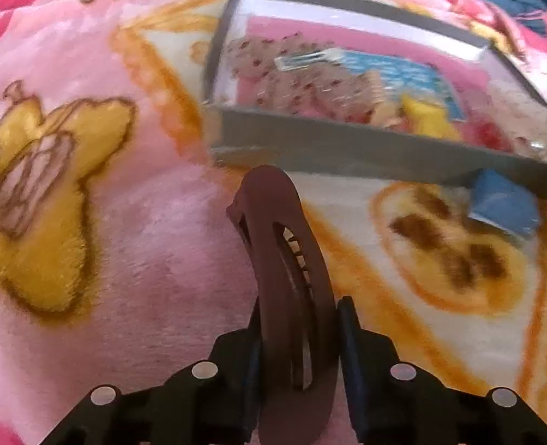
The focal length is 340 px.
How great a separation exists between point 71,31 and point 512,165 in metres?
0.399

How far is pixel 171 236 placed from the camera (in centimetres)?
14.7

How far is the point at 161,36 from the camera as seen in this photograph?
0.253 metres

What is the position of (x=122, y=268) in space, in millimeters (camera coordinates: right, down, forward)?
(-65, 19, 133)

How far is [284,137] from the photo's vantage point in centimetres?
16.1

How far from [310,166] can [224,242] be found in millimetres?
64

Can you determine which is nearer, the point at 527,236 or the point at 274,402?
the point at 274,402

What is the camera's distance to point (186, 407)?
0.065 meters

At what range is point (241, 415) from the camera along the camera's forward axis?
0.217 feet

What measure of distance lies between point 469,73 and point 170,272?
0.355m

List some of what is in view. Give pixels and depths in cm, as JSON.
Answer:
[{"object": "pink bear-print blanket", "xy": [30, 218], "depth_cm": 13.6}, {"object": "maroon hair clip", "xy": [287, 295], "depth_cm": 10.7}, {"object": "grey box", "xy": [358, 158], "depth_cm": 17.3}]

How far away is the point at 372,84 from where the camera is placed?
0.217 meters

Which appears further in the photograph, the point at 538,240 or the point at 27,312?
the point at 538,240

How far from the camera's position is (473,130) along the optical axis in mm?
231

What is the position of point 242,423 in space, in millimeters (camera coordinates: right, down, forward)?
(-8, 44, 65)

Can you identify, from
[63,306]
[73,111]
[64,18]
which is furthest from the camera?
[64,18]

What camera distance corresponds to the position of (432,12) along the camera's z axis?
37.8 centimetres

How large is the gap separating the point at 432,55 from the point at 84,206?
0.353 meters
